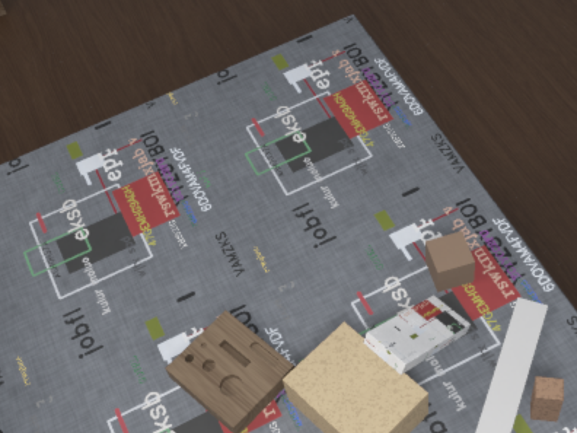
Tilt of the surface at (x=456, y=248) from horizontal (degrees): 0°
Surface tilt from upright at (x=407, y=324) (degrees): 61°
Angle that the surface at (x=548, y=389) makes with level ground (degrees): 1°
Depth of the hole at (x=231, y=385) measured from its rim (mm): 8 mm
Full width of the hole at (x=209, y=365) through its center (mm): 15 mm
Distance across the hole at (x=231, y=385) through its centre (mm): 25 mm
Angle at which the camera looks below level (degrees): 55°
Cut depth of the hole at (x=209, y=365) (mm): 9 mm
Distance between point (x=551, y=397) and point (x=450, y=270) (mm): 184 mm
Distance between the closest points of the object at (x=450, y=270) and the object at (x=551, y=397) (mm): 152 mm
